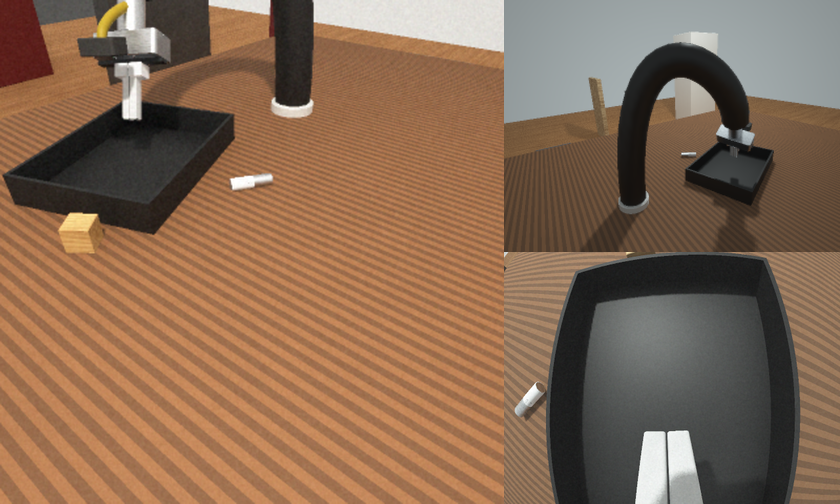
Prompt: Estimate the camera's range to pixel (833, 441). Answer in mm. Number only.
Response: 136

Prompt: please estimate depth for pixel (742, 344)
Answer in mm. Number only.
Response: 166

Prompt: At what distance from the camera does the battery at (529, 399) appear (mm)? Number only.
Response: 168

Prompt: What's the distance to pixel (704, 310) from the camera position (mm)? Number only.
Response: 177

